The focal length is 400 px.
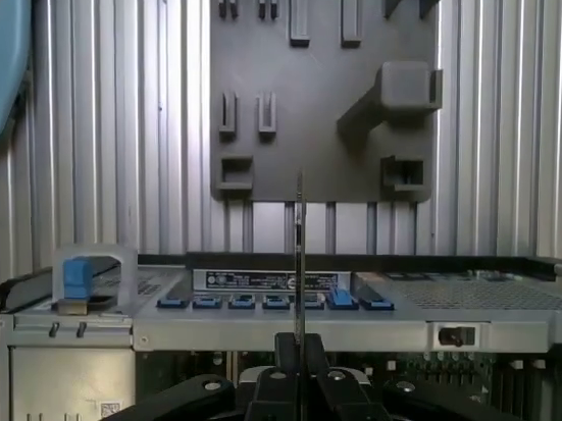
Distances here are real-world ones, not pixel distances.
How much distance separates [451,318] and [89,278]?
7.86 inches

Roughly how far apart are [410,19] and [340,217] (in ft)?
0.642

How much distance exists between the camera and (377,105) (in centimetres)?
25.5

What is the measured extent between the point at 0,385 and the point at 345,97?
33.5 centimetres

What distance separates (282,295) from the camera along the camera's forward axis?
0.356m

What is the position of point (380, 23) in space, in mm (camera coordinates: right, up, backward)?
(92, 173, -378)

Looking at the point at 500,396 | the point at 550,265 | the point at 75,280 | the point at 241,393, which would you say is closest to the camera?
the point at 241,393

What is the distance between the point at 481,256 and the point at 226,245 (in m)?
0.240

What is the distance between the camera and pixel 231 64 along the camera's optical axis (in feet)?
1.216

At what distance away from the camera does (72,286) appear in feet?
0.689

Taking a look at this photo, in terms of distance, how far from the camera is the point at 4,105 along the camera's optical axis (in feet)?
1.075

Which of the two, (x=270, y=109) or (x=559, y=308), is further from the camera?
(x=270, y=109)

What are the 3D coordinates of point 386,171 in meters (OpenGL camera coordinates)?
(0.095, 0.035, -0.368)

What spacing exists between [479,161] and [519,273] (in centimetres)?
11.1

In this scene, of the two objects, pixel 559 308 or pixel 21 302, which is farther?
pixel 559 308

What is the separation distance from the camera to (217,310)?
0.737 feet

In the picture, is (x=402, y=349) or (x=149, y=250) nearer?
(x=402, y=349)

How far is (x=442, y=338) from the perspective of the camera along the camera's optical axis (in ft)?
0.705

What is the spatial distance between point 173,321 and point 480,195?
0.319 metres

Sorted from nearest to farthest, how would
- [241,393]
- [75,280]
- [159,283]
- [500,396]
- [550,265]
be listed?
[241,393] < [75,280] < [159,283] < [550,265] < [500,396]

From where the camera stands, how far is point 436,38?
0.384m

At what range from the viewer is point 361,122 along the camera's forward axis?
1.060 ft

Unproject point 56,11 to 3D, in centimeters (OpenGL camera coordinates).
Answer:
(-20.7, 18.3, -36.4)
